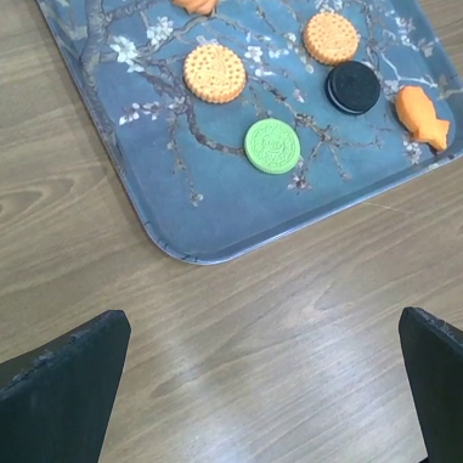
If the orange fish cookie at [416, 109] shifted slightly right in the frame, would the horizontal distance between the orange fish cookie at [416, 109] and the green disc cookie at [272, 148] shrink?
no
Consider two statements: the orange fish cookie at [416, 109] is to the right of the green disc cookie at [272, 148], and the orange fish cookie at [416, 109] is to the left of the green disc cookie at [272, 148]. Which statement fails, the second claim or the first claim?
the second claim
